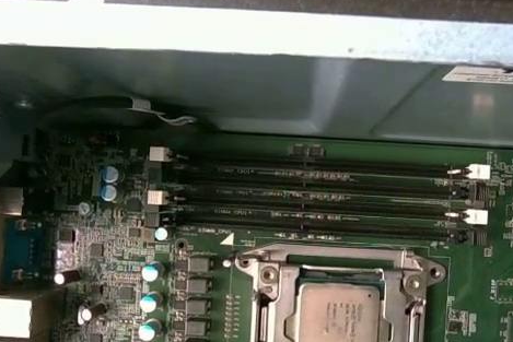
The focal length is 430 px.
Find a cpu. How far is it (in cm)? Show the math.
Location: (338, 325)
Edges: (293, 323), (377, 330)
Size in the image = √((377 − 293)² + (330 − 323)²) = 84 px
Actual size ≈ 4.0 cm
Depth = focal length × actual size ÷ size in the image = 430 × 4.0 ÷ 84 = 20.5 cm
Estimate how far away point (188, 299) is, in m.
0.211
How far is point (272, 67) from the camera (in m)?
0.123
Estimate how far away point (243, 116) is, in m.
0.197
